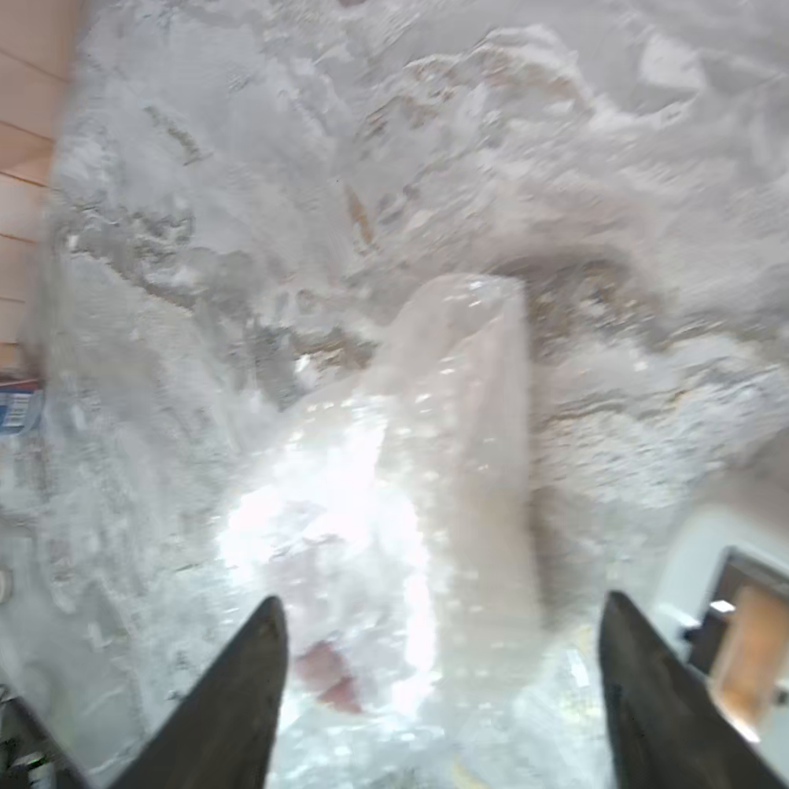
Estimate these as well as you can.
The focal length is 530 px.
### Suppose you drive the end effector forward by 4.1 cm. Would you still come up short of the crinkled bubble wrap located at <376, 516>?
Yep.

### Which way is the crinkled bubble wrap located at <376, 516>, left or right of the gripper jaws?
left

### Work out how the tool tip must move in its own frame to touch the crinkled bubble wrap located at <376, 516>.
Left by 2.5 cm, down by 4.2 cm, forward by 6.6 cm.

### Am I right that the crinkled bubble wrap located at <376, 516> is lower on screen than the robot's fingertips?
Nope.

